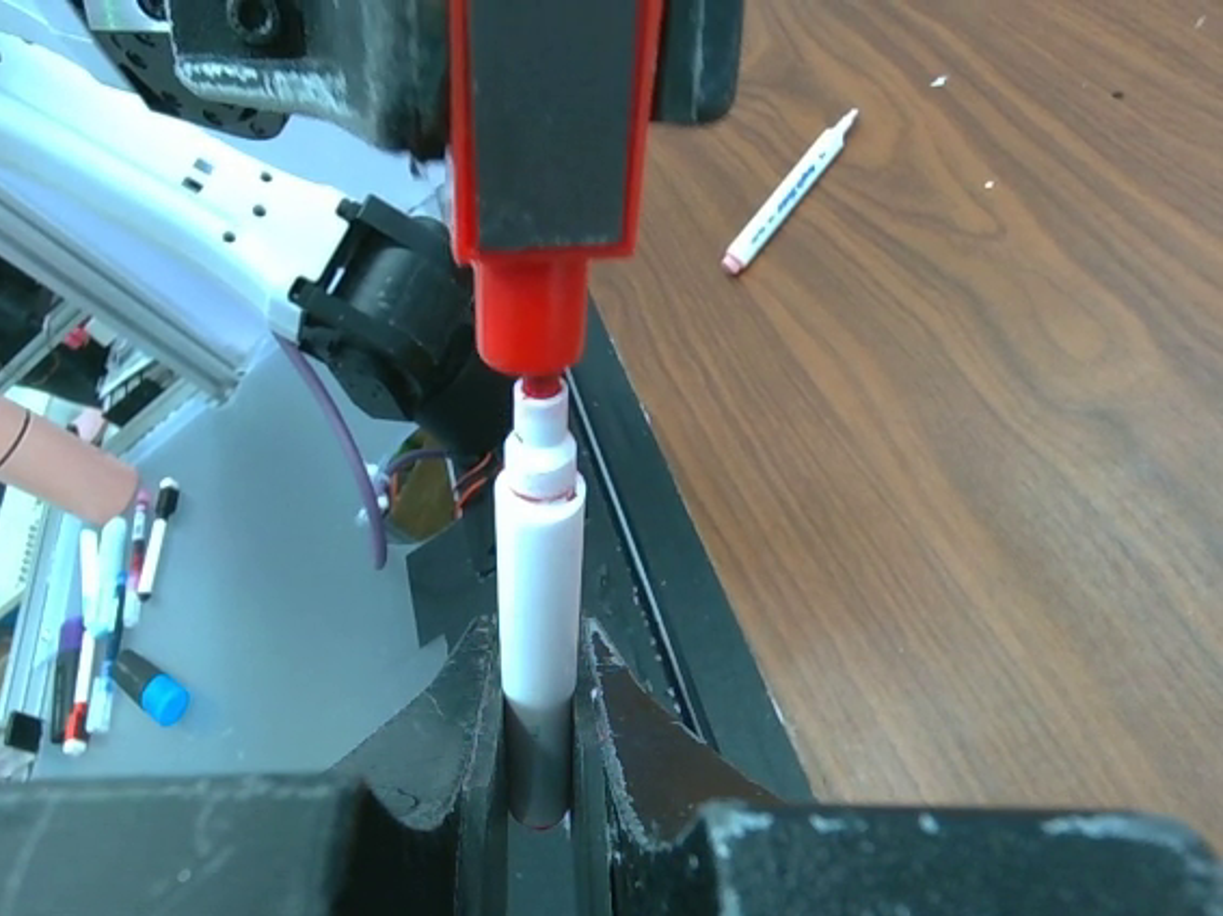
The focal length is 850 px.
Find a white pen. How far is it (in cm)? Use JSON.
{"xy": [778, 206], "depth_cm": 45.7}
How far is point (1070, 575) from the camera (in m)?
0.298
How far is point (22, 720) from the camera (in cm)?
65.5
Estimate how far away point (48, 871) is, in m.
0.032
